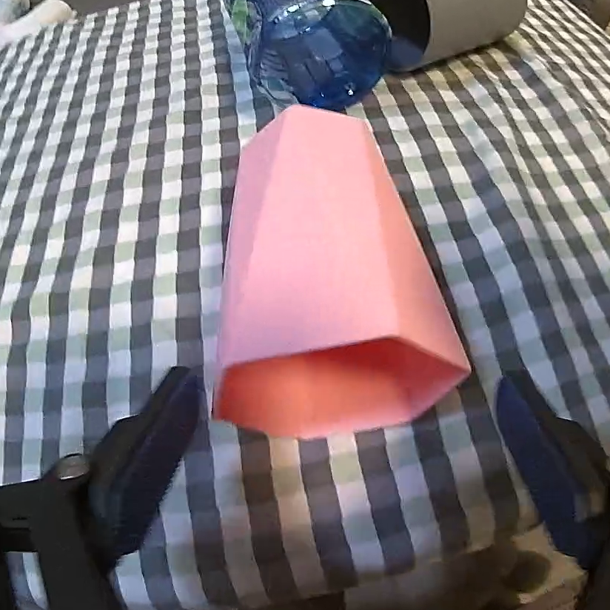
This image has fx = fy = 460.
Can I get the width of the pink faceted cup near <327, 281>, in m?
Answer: 0.059
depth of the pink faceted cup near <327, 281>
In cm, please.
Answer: 10.7
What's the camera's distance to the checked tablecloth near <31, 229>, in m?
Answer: 0.180
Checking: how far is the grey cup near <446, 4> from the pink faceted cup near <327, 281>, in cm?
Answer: 18.5
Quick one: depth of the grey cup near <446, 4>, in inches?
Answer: 8.4
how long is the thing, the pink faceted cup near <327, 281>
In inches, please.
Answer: 4.1
